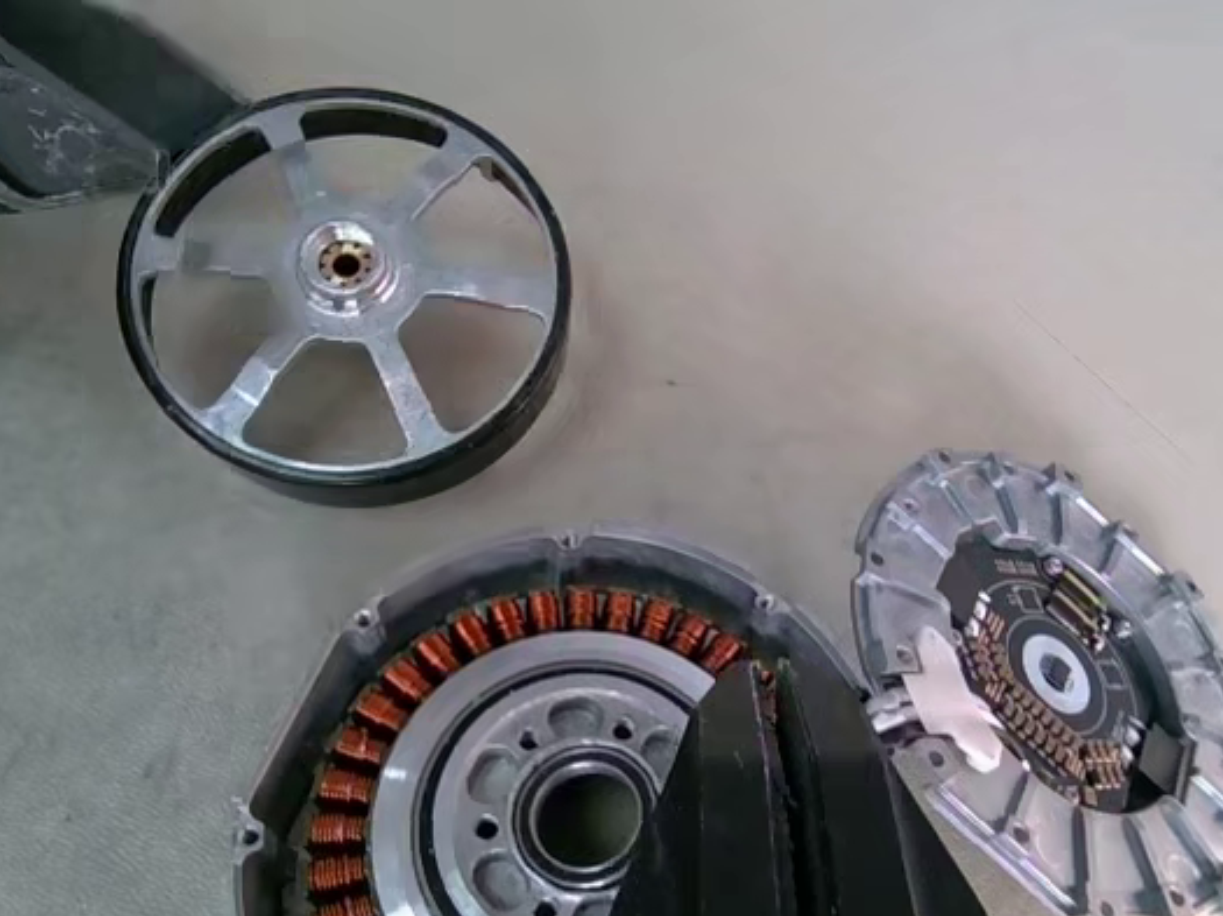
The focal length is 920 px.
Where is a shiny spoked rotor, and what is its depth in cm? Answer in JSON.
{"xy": [348, 266], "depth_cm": 16.8}
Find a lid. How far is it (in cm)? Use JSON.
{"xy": [1058, 700], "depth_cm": 15.8}
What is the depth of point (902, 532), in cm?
15.6
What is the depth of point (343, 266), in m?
0.167
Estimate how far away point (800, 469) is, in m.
0.193
